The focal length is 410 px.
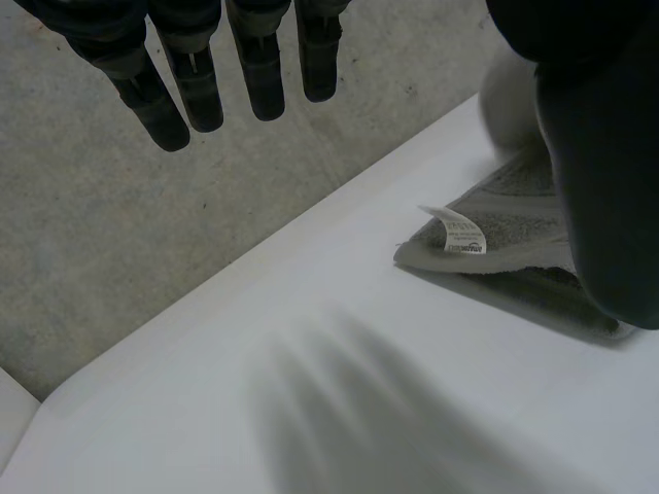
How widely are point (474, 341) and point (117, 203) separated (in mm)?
548

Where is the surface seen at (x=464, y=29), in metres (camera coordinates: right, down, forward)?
(0.253, -0.418, 0.757)

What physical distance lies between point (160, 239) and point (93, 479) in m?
0.370

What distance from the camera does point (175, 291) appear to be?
0.638 metres

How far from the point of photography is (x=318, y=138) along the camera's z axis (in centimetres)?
68.6

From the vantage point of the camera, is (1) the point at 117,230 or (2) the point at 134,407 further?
(1) the point at 117,230

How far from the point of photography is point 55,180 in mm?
555

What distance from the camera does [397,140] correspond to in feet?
2.434

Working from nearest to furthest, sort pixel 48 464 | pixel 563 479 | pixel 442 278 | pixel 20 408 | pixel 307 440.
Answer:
pixel 563 479, pixel 307 440, pixel 442 278, pixel 48 464, pixel 20 408

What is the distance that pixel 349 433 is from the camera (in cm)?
21.2

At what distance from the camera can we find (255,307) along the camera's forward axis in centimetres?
43.0

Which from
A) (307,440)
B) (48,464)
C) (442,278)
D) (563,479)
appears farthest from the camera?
(48,464)

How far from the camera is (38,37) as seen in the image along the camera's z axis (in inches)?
20.54

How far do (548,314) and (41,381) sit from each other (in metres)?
0.675

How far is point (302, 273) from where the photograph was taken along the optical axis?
440 millimetres

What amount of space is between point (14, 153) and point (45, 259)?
5.79 inches

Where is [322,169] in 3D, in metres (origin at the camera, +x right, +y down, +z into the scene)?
(-0.013, -0.140, 0.698)

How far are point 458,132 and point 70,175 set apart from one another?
1.834 ft

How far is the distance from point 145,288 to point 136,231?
0.090 meters

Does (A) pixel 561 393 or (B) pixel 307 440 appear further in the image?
(B) pixel 307 440

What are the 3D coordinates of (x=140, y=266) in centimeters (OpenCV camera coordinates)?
(-29.0, 2.4, 61.4)

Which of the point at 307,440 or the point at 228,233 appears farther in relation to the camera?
the point at 228,233

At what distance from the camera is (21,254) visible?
554 millimetres
